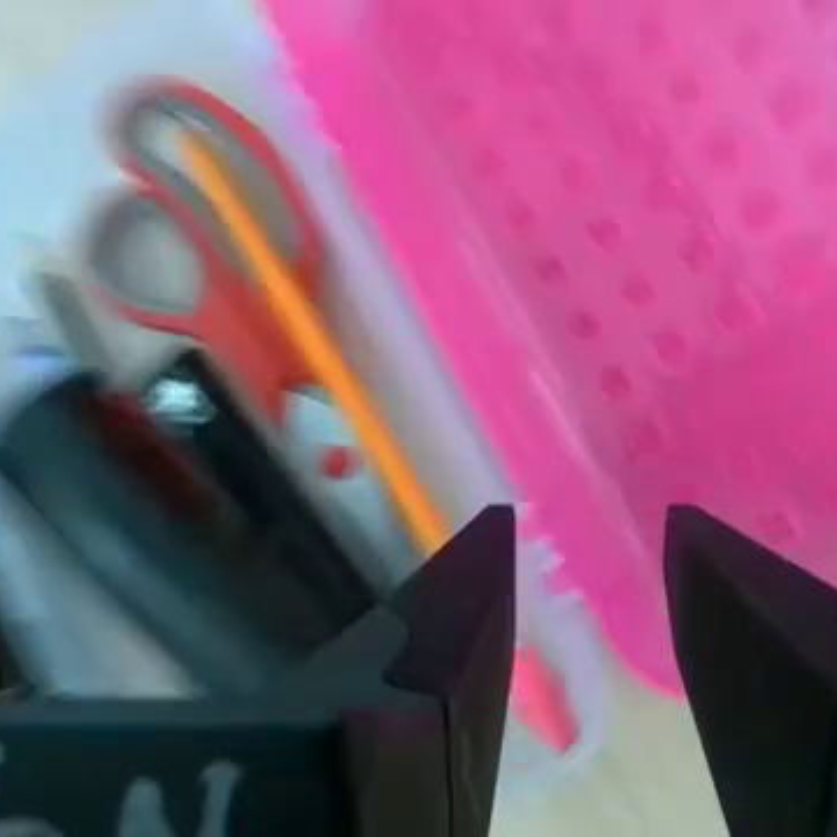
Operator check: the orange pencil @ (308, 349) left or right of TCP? Easy: left.
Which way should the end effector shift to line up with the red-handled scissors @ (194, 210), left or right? The red-handled scissors @ (194, 210)? left.
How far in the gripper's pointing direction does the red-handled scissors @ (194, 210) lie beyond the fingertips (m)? 0.121 m or so.
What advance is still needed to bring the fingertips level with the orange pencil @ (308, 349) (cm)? Estimated 9.5 cm.
